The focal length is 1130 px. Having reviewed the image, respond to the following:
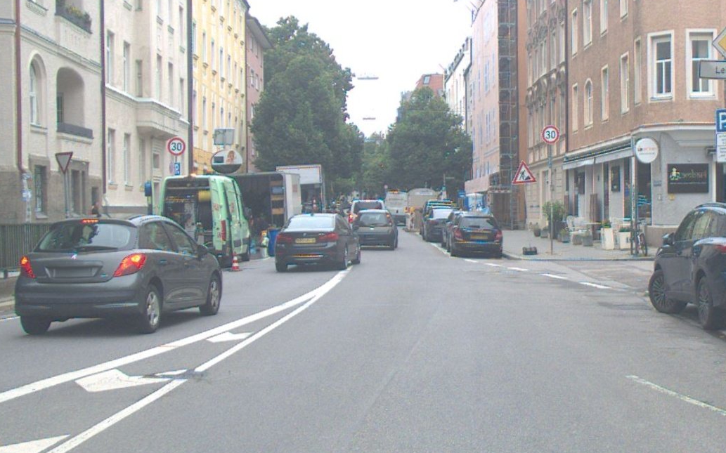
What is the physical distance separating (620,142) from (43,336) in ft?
102

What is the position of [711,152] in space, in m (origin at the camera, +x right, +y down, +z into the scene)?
(11.35, -2.31, 36.11)

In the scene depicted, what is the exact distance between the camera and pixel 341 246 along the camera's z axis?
29.6 metres

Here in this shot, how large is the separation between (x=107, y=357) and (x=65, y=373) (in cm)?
135

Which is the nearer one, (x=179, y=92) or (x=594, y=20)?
(x=594, y=20)

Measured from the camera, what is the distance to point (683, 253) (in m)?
16.2

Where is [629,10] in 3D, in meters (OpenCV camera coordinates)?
(9.70, -7.52, 40.63)

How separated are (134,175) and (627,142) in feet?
67.3

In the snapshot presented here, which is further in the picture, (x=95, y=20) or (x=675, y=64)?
(x=95, y=20)

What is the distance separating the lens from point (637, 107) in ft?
124

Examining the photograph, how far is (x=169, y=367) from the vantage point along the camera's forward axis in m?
11.6

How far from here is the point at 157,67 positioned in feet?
164

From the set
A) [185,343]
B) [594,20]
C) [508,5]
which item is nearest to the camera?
[185,343]

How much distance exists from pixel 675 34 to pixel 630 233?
253 inches

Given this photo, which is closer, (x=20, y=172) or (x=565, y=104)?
(x=20, y=172)

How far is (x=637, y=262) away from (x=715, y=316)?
17569mm

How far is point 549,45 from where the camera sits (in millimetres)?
59860

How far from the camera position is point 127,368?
11.7 meters

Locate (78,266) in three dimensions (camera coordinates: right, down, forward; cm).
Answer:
(-345, 46, 1426)

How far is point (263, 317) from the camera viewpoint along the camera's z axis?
675 inches

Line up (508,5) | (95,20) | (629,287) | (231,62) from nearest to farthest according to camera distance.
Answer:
(629,287), (95,20), (508,5), (231,62)

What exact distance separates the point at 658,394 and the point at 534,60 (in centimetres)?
5782

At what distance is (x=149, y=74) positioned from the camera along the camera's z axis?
49169 mm
